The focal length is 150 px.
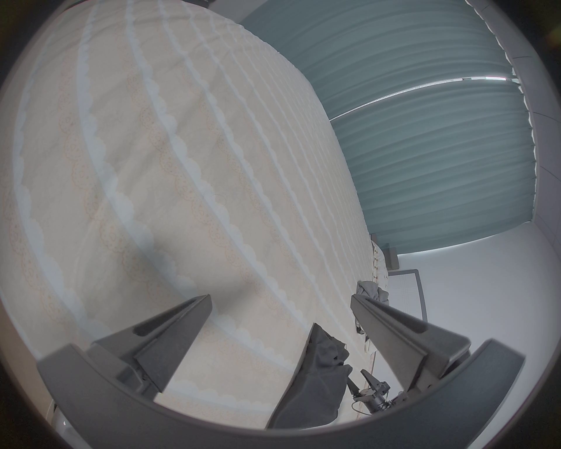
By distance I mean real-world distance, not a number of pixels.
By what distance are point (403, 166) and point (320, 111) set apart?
0.96 meters

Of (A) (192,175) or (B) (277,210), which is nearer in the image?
(A) (192,175)

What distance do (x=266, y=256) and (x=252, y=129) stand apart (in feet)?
0.67

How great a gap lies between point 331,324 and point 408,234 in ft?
5.70

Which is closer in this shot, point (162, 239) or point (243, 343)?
point (162, 239)

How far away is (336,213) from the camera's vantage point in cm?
50.1

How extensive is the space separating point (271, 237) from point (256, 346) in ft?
0.48

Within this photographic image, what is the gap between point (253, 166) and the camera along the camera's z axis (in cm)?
21.2

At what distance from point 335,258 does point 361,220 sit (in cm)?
78.6

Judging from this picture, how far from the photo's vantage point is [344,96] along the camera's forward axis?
103.5cm

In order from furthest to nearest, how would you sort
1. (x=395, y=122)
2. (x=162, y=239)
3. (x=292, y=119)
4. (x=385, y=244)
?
(x=385, y=244), (x=395, y=122), (x=292, y=119), (x=162, y=239)

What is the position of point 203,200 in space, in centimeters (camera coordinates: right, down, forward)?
(-7.8, -2.5, 14.4)

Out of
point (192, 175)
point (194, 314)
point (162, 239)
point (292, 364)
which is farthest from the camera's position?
point (292, 364)

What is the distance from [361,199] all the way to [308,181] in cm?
139.6

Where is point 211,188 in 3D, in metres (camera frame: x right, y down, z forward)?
(-0.074, -0.040, 0.154)

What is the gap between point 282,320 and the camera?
201mm

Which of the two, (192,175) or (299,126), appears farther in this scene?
(299,126)

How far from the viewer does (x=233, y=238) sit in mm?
166

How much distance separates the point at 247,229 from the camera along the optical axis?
0.18 meters

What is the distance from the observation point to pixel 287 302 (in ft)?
0.71

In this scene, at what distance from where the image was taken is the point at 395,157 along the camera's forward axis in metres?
1.12

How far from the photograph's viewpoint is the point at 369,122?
1066 millimetres

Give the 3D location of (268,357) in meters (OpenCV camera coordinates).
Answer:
(-0.015, 0.178, 0.163)
